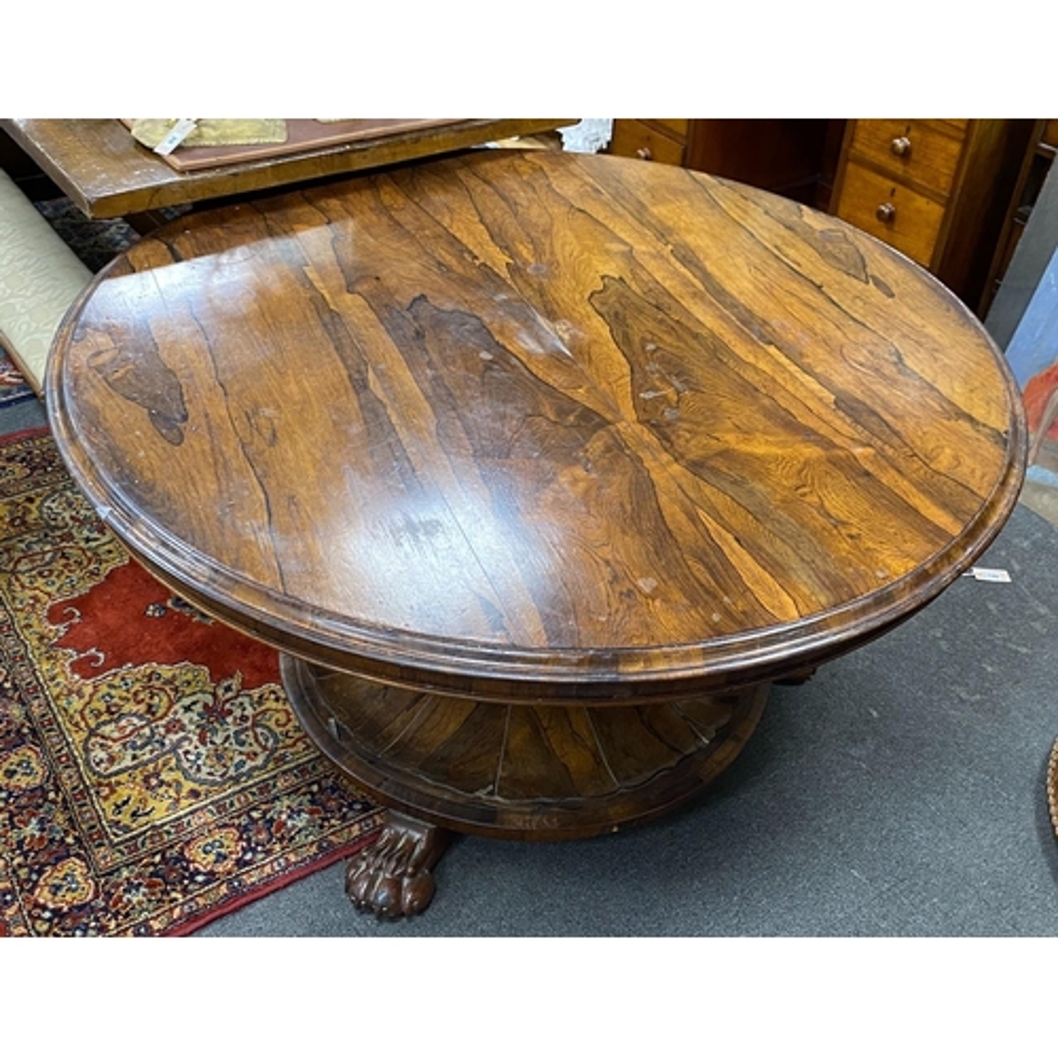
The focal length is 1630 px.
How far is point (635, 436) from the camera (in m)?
2.002
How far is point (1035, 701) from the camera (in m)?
2.595
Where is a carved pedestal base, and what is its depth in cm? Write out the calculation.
Pixel: (506, 767)
Endpoints: (350, 775), (739, 750)
Span in the image = √((739 − 350)² + (775 − 750)²) = 390 px
Physical span ≈ 56.2 cm
Depth = focal length × physical span / span in the image = 1630 × 56.2 / 390 = 234.9 cm
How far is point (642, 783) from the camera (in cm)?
233.8
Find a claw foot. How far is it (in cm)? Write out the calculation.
Pixel: (396, 868)
Endpoints: (365, 910), (428, 824)
Span in the image = √((428 − 365)² + (910 − 824)²) = 107 px
Physical span ≈ 14.9 cm
Depth = focal length × physical span / span in the image = 1630 × 14.9 / 107 = 227.0 cm
